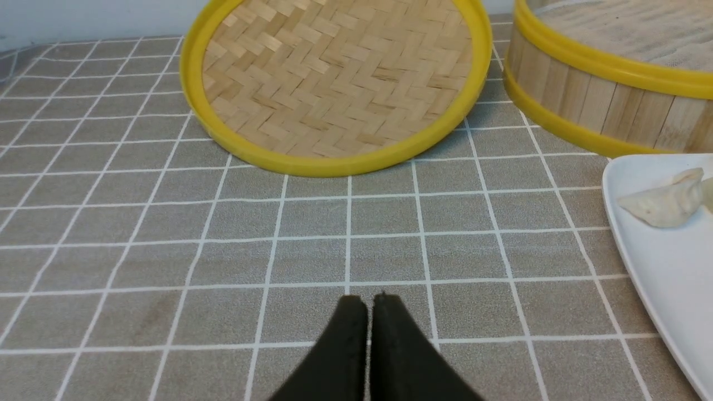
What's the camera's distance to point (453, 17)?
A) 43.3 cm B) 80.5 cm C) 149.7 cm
A)

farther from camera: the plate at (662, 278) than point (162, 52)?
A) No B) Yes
A)

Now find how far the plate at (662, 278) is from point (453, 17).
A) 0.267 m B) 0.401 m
A)

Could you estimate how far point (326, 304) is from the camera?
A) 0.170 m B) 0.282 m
B)

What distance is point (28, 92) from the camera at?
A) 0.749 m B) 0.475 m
B)

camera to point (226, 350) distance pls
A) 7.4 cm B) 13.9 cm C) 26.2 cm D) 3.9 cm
C)

